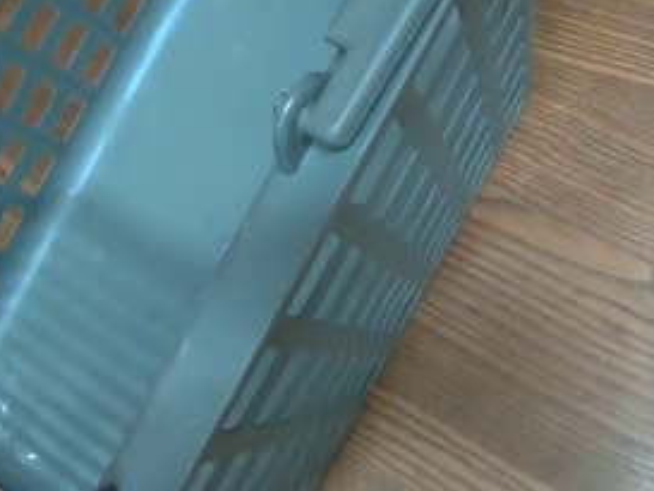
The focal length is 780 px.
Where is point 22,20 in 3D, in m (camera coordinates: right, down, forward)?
(-0.154, -0.115, 0.405)

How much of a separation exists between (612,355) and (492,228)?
8.9cm

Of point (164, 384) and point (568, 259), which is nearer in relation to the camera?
point (164, 384)

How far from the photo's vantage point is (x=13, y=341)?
0.478m

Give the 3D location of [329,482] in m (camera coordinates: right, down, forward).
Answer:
(0.002, 0.127, 0.417)

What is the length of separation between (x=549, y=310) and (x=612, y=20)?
15.9cm

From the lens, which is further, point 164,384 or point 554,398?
point 554,398

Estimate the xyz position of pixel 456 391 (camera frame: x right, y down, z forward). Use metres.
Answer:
(0.068, 0.076, 0.404)

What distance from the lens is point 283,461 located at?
28.5 cm

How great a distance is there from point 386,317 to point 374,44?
0.193 metres

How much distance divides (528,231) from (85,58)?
267 millimetres

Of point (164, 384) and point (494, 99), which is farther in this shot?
point (494, 99)

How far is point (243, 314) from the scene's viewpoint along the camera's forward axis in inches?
6.04

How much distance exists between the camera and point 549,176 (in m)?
0.406

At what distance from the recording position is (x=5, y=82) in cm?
41.9

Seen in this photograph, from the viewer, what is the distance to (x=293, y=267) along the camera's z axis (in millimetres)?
152

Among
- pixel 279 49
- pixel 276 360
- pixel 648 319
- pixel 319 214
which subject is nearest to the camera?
pixel 319 214

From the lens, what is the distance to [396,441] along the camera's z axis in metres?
0.409

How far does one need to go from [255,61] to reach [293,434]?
25.1cm

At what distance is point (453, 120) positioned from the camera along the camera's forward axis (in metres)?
0.259

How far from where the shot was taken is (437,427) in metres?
0.404

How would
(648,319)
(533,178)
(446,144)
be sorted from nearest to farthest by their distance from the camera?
(446,144) < (648,319) < (533,178)

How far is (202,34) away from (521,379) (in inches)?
10.72
